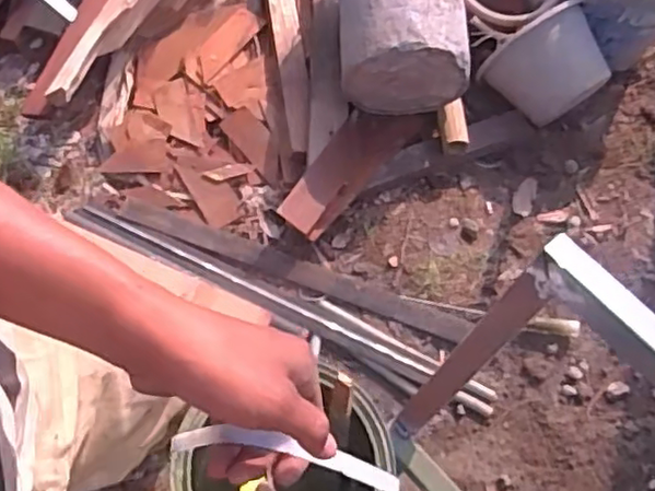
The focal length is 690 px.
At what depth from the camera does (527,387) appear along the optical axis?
4.541ft

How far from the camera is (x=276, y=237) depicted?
147.1cm

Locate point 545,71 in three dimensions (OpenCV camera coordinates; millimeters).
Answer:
(479, -385, 1513)

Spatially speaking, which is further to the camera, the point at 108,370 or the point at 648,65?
the point at 648,65

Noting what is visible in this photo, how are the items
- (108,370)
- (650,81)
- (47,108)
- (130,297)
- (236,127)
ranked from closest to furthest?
(130,297)
(108,370)
(47,108)
(236,127)
(650,81)

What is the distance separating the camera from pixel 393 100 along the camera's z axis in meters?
1.49

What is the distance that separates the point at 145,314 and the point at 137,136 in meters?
1.24

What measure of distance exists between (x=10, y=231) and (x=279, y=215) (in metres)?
1.15

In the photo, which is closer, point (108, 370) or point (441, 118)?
point (108, 370)

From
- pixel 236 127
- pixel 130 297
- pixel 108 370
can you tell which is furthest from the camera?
pixel 236 127

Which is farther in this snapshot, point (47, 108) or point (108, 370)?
point (47, 108)

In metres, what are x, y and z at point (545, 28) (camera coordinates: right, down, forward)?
(0.470, -0.469, 1.478)

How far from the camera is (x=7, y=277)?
13.35 inches

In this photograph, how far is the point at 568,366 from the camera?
55.23 inches

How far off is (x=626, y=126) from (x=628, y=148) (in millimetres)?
57

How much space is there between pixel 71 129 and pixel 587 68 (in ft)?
3.80

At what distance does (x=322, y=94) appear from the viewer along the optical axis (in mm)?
1513

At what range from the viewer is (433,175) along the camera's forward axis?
154.8 centimetres

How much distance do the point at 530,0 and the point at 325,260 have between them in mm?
883

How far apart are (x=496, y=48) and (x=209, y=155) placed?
68.5cm

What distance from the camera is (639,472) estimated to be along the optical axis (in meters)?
1.34

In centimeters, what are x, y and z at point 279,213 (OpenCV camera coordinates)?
(-10.2, -6.8, 144.9)

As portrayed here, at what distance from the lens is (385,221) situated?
4.962 feet
